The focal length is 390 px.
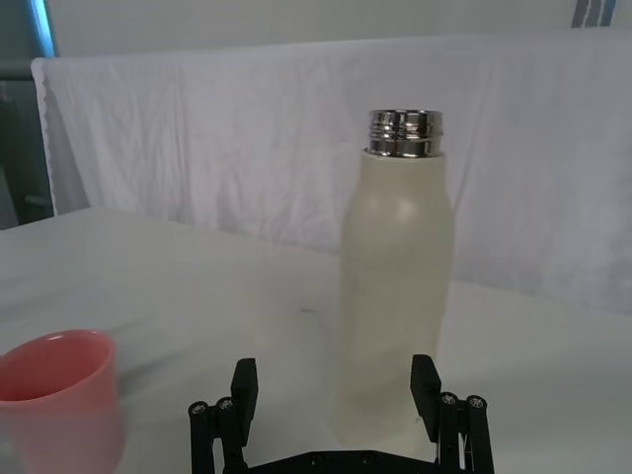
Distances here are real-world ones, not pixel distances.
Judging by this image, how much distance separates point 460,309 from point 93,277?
1.601 ft

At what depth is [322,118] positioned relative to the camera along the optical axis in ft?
1.992

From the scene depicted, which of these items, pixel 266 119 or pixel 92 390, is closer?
pixel 92 390

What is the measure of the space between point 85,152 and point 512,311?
93.9 centimetres

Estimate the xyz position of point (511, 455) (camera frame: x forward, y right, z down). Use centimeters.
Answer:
(27.0, 13.5, 14.9)

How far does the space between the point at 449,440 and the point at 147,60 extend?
821 millimetres

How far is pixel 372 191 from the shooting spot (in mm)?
207

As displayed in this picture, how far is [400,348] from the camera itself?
0.218m

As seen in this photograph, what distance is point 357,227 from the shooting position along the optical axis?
0.695 ft

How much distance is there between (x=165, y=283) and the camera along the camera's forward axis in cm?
52.0

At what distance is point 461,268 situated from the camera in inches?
22.77

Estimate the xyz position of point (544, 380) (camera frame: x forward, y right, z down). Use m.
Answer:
(0.344, 0.201, 0.123)

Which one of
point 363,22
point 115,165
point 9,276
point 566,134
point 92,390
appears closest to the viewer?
point 92,390

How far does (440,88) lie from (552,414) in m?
0.403

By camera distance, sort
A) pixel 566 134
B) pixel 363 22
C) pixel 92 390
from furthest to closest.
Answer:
pixel 363 22, pixel 566 134, pixel 92 390

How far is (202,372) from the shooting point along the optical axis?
0.352 m

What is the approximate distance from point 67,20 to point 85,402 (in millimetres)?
1281

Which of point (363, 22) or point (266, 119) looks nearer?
point (266, 119)

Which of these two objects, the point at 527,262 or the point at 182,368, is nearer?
the point at 182,368

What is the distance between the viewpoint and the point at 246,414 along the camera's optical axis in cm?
14.9

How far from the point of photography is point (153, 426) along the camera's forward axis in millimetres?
293

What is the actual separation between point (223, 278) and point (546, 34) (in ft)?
1.673

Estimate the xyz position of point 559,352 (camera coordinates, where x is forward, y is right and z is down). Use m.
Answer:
(0.383, 0.239, 0.108)
